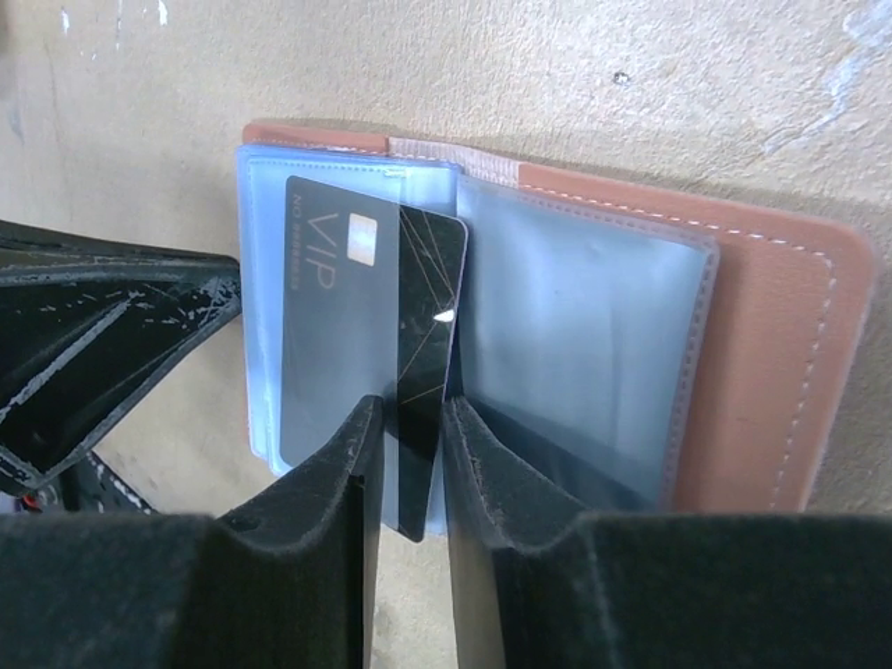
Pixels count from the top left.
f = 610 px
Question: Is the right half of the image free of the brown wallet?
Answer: No.

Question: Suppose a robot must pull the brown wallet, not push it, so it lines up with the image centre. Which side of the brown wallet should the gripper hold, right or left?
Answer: Left.

